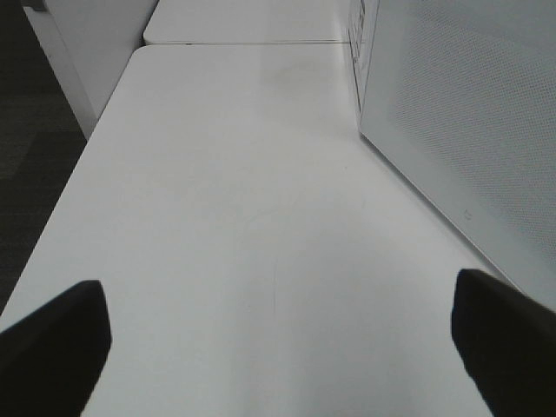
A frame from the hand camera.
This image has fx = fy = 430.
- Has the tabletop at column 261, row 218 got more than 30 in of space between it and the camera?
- No
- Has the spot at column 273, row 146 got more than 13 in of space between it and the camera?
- Yes
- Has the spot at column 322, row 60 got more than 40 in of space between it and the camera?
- No
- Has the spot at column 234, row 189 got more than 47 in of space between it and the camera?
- No
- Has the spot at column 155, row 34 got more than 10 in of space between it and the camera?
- Yes
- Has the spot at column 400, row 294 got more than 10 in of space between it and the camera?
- Yes
